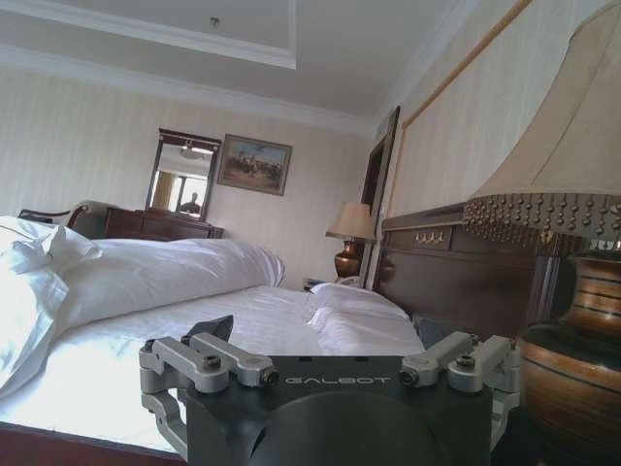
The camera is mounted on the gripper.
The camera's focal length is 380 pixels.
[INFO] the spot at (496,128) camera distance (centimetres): 145
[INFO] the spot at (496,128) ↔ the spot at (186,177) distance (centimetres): 372
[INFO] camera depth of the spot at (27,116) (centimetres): 447
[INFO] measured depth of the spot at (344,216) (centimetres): 320
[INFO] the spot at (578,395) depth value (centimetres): 47
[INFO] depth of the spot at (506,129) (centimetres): 138
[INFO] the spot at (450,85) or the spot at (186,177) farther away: spot at (186,177)
